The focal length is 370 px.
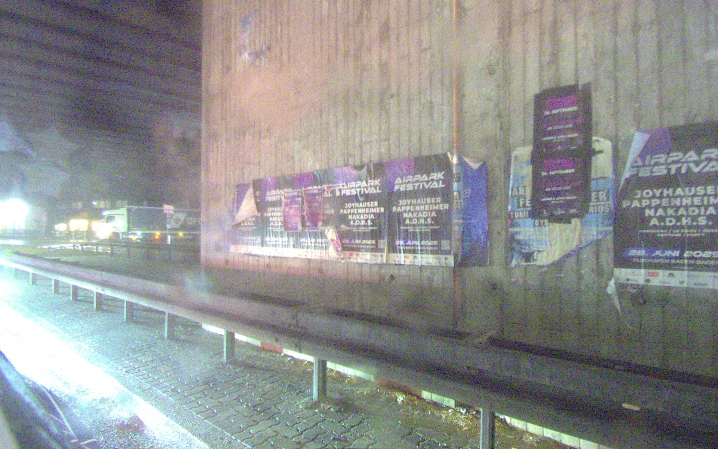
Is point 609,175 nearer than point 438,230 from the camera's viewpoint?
Yes

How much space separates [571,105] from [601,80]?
0.62ft

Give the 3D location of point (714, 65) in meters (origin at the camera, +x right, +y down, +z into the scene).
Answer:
(1.82, -0.77, 1.88)

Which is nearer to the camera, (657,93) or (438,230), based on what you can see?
(657,93)

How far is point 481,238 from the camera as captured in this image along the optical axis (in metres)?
2.69

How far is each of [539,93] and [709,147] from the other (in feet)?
2.94

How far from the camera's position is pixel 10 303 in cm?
704

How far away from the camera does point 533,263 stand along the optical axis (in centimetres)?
242

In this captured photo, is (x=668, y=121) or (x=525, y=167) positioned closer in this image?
(x=668, y=121)

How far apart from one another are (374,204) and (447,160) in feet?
2.51

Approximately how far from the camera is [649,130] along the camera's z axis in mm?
2045

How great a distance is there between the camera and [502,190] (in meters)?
2.59

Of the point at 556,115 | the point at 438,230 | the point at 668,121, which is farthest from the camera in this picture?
the point at 438,230

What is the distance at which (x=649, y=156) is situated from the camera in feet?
6.71

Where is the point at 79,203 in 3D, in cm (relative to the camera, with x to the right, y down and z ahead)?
(-4325, -305, 5880)

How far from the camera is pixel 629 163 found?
210 cm

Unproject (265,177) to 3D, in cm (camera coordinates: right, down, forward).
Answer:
(-98, -50, 415)

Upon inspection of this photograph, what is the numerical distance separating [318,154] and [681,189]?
2.74 meters

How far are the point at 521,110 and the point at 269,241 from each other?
2.76 meters

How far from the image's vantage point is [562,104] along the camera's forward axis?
2.30 meters

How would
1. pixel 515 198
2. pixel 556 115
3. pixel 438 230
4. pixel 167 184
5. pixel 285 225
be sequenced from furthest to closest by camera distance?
pixel 167 184 > pixel 285 225 > pixel 438 230 > pixel 515 198 > pixel 556 115

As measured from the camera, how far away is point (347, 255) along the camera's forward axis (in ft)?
11.2

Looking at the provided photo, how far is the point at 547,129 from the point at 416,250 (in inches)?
47.8
